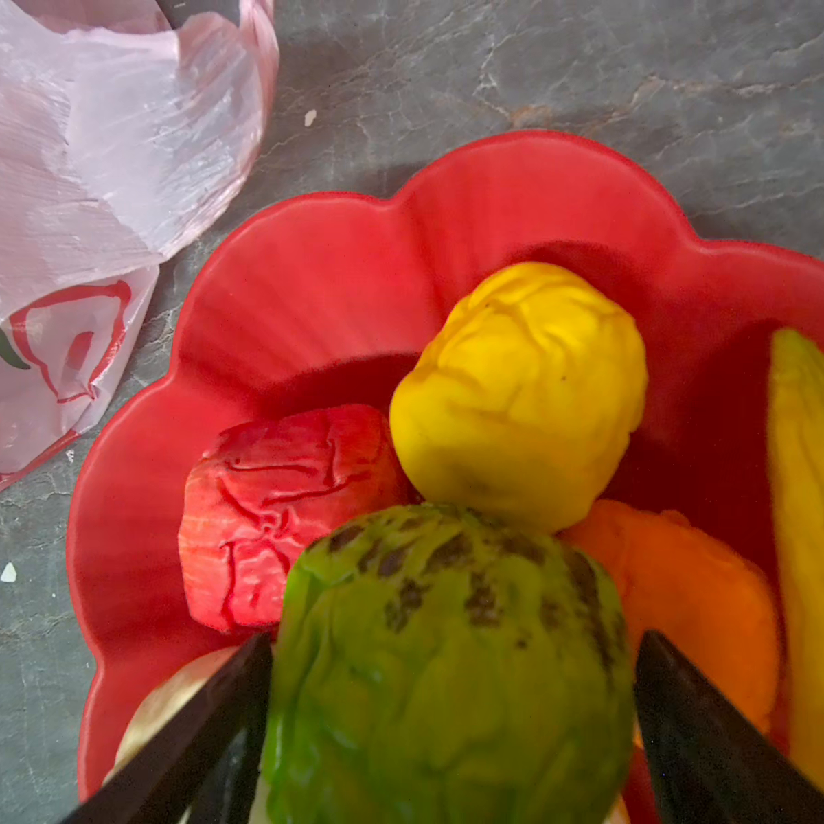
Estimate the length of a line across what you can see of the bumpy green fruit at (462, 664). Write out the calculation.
Physical size ~ 6.1 cm
Endpoints: (275, 664), (627, 664)
Size in the image = 627 - 275 = 352 px
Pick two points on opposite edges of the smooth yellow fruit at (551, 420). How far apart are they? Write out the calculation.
Physical size ~ 5.4 cm
Endpoints: (433, 341), (617, 464)
Size in the image = sqrt((617 - 433)**2 + (464 - 341)**2) = 221 px
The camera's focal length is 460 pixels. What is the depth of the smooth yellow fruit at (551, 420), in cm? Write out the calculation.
Distance from the camera = focal length * physical size / size in the image = 460 * 5.4 / 221 = 11.2 cm
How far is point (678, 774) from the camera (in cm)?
8.0
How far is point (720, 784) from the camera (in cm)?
6.6
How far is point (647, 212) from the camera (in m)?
0.12
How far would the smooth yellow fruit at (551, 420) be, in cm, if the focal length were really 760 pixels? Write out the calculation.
Distance from the camera = focal length * physical size / size in the image = 760 * 5.4 / 221 = 18.6 cm
